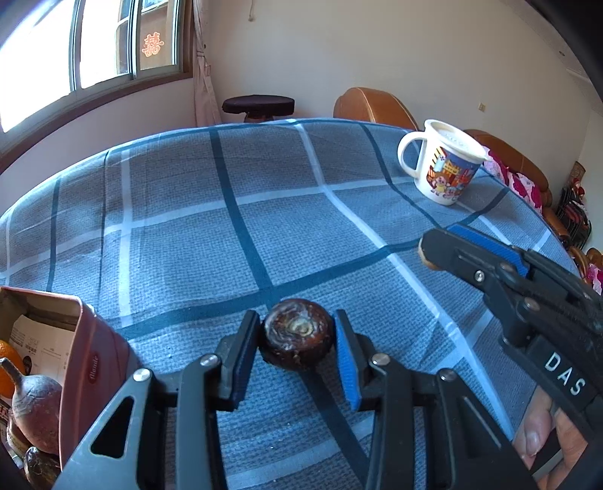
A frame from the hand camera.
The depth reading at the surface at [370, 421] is 9.9 cm.
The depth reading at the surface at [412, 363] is 12.3 cm.
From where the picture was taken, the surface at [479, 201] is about 26.5 cm away.
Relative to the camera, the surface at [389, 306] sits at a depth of 15.2 cm.
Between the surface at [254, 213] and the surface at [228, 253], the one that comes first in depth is the surface at [228, 253].
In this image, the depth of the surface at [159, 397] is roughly 6.2 cm.
